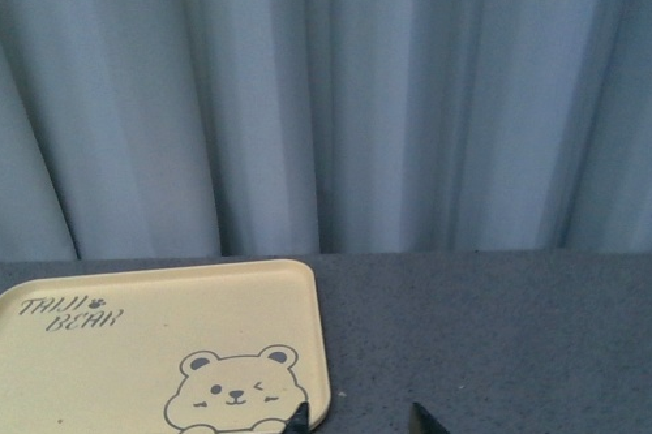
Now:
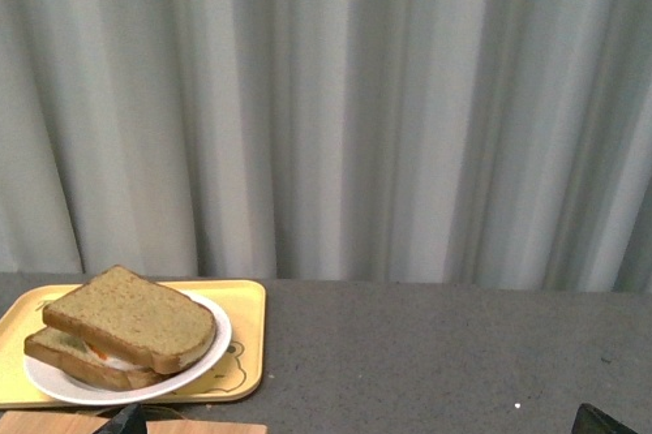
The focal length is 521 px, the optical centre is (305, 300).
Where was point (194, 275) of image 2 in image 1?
[218, 255]
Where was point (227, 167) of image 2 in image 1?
[255, 113]
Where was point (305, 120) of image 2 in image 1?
[356, 43]
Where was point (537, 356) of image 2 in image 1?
out of view
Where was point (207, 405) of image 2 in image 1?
out of view
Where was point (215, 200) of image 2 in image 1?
[240, 158]
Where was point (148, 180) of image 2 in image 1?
[152, 136]
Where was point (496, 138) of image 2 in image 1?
[611, 54]
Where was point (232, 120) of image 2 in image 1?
[261, 46]
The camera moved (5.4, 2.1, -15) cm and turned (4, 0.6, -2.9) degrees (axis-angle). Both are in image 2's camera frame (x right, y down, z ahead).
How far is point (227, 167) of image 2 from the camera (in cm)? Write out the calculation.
Match in image 1: (255, 113)
Lens distortion: small
With the camera's turn undone = (255, 113) rotated by (-4, -0.6, 2.9) degrees = (259, 151)
Shift in x = 259 - 227 = 32 px
Pixels from centre = 259 - 305 = -46 px
Depth = (focal length · move right - pixels from centre · move ahead) / shift = (521 · 5.4 - (-46) · (-15)) / 32 = (2813.4 - 690) / 32 = 2123.4 / 32 = 66.4 cm
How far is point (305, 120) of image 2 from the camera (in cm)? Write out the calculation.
Match in image 1: (356, 43)
Lens distortion: small
With the camera's turn undone = (356, 43) rotated by (-4, -0.6, 2.9) degrees = (361, 90)
Shift in x = 361 - 305 = 56 px
Pixels from centre = 361 - 305 = 56 px
Depth = (focal length · move right - pixels from centre · move ahead) / shift = (521 · 5.4 - 56 · (-15)) / 56 = (2813.4 - (-840)) / 56 = 3653.4 / 56 = 65.2 cm
